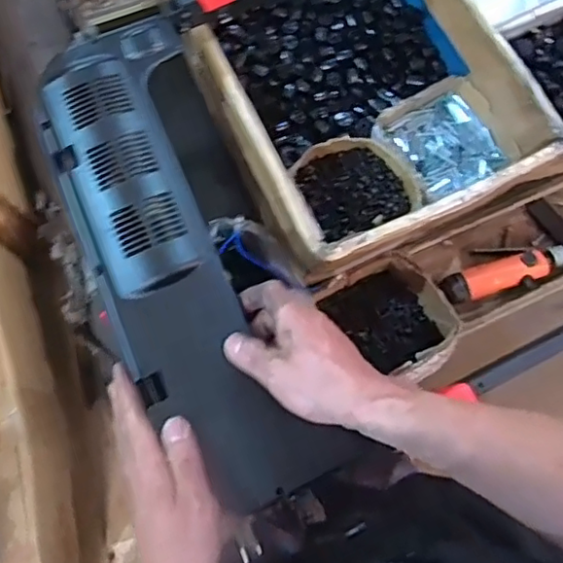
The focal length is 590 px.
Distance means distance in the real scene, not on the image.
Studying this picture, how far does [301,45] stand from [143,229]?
428mm

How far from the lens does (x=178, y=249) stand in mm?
558

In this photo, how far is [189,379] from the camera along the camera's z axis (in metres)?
0.555

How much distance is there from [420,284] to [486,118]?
0.795 feet

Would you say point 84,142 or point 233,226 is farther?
point 233,226

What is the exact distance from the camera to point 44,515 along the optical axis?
20.23 inches

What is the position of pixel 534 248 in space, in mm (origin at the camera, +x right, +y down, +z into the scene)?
(346, -56, 861)

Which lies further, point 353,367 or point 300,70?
point 300,70

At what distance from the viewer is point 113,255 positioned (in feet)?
1.787

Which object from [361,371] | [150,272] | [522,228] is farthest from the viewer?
[522,228]

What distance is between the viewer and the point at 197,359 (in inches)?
21.87

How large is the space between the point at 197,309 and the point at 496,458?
26.4cm

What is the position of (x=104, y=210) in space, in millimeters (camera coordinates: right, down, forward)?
(-172, -70, 551)

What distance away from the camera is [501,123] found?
0.777 metres

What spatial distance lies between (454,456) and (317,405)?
100 mm

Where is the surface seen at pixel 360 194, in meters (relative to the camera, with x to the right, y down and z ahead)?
(0.100, -0.118, 0.771)

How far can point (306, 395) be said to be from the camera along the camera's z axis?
48.9 centimetres

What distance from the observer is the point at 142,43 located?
59.0cm

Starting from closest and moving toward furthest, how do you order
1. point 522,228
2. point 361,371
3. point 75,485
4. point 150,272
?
point 361,371
point 150,272
point 75,485
point 522,228

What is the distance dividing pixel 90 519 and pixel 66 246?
1.001ft

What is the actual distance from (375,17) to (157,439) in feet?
2.083

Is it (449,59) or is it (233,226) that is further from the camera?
(449,59)

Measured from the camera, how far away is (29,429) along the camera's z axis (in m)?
0.519
